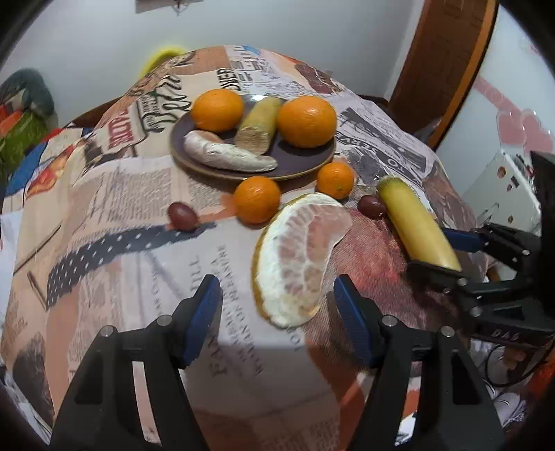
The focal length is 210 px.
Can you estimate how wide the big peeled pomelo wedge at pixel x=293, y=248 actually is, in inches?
2 in
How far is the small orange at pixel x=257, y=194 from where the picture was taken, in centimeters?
15 cm
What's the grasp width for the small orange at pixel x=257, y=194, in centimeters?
3 cm
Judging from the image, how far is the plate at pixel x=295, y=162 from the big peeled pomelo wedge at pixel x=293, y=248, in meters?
0.11 m
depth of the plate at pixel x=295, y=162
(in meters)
0.21 m
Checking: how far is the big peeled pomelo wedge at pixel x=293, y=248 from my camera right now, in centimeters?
14 cm
